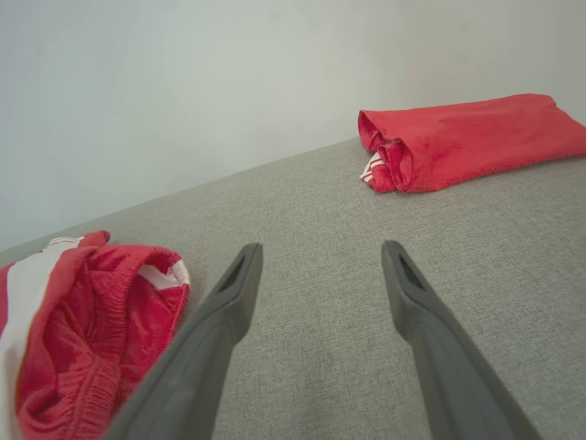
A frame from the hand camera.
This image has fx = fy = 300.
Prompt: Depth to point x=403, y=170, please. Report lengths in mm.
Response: 260 millimeters

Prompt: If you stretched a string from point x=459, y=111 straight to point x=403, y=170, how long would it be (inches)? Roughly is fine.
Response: 5 inches

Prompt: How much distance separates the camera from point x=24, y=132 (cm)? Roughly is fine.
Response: 60 centimeters

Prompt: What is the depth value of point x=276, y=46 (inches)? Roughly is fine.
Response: 21 inches

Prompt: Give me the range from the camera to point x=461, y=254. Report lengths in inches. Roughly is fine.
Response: 8 inches

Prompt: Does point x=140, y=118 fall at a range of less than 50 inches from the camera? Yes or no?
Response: yes

